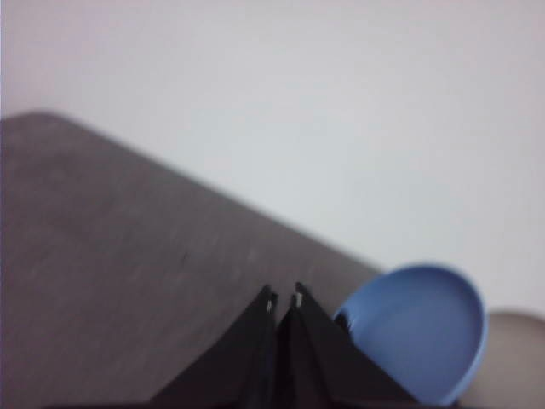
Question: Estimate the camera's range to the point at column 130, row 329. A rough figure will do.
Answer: 39cm

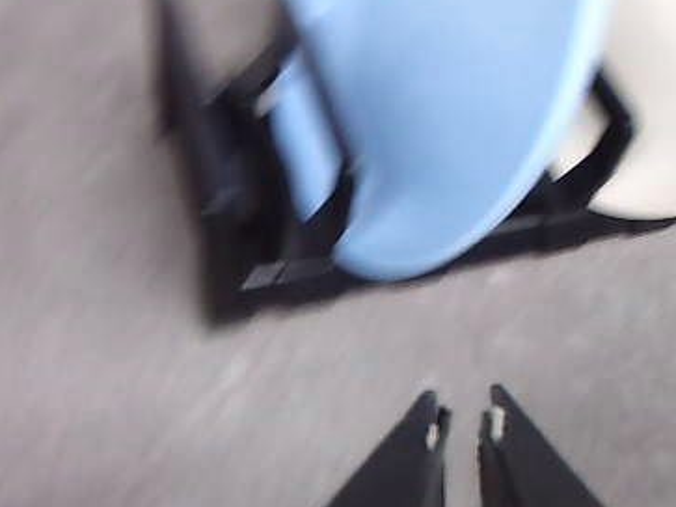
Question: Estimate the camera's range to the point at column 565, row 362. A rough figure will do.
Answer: 36cm

